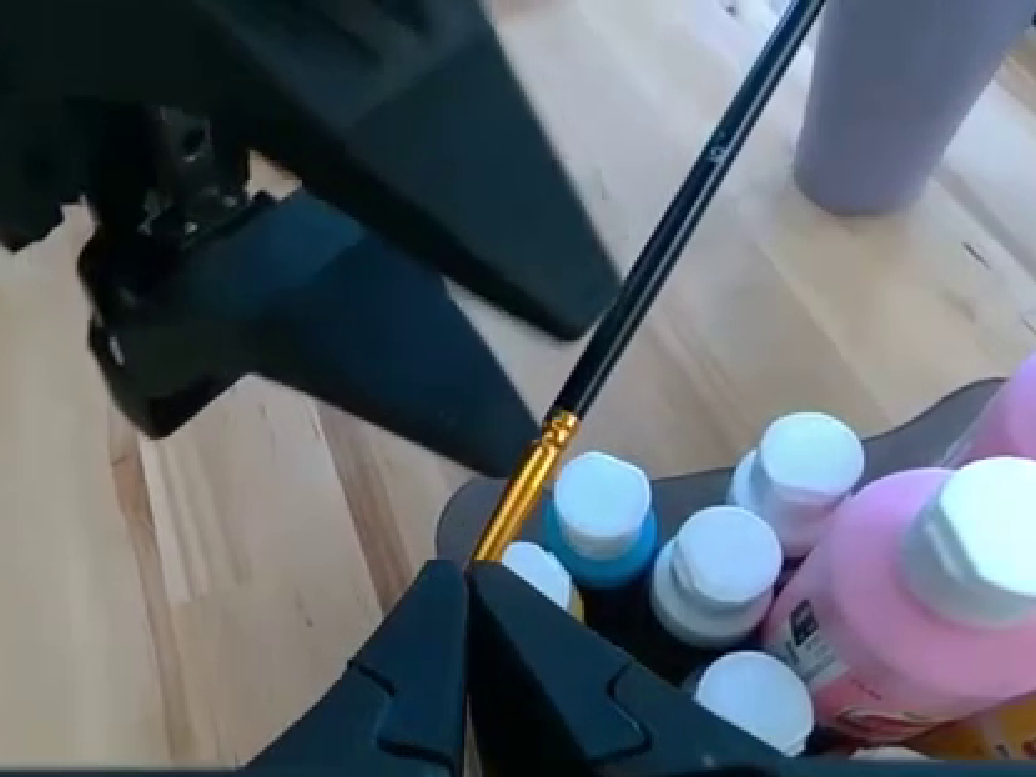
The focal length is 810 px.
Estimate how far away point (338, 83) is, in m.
0.092
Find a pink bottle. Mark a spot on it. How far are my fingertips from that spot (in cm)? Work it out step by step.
Where the fingertips would meet: at (476, 586), depth ≈ 10.9 cm
Pink bottle: at (927, 623), depth ≈ 16.1 cm
Forward = object depth - fingertip depth = 16.1 - 10.9 = 5.2 cm
Right of the fingertips ≈ 9.6 cm
Down from the fingertips ≈ 1.7 cm
Straight-line distance = sqrt(forward^2 + right^2 + down^2) = sqrt(5.2^2 + 9.6^2 + 1.7^2) = 11.0 cm
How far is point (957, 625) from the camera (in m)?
0.159
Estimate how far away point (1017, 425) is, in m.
0.180
